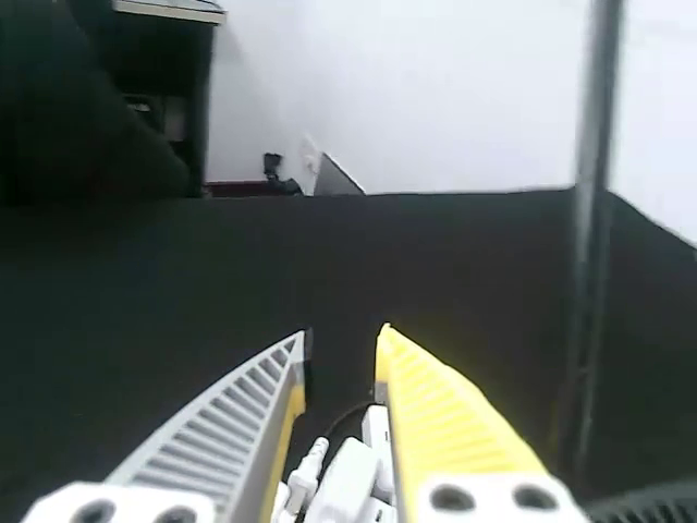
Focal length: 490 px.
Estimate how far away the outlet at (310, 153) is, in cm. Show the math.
Actual span: about 10.2 cm
Edge pixels: (310, 136), (310, 172)
Span in the image = 172 - 136 = 36 px
Depth = focal length * actual span / span in the image = 490 * 10.2 / 36 = 138.8 cm
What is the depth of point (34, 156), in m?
0.415
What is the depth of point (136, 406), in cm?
29.4
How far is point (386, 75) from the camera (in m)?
1.095
